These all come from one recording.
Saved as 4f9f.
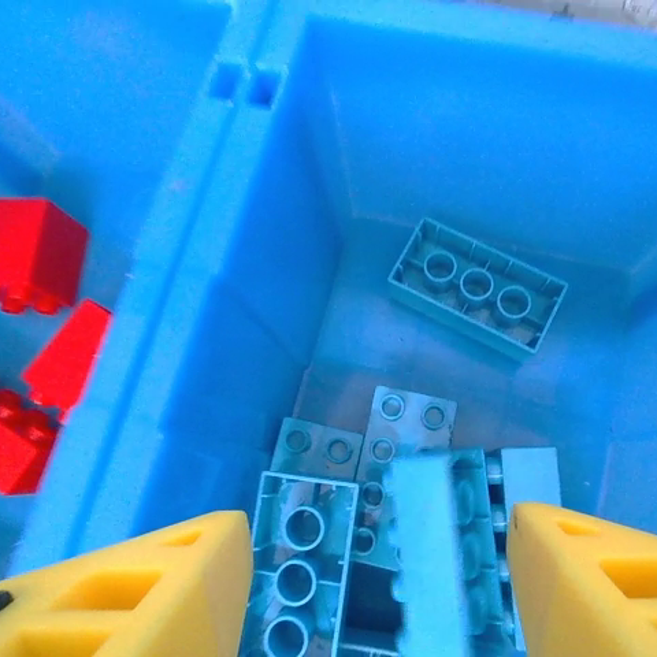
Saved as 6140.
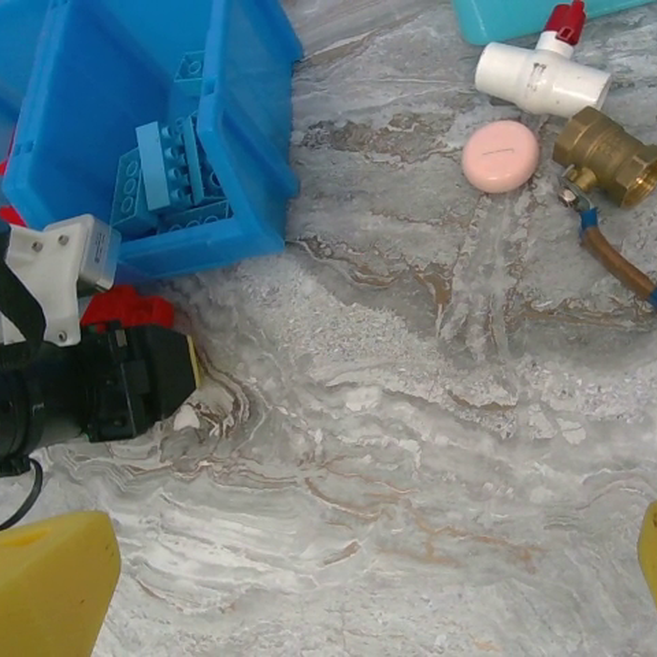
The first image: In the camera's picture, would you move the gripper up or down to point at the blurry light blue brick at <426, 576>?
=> Head down to aim at the blurry light blue brick at <426, 576>.
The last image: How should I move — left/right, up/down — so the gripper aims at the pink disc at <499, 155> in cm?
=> Move 8.1 centimeters to the right and 2.7 centimeters up.
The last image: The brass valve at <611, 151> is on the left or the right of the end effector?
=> right
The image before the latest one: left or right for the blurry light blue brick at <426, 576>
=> Right, I think.
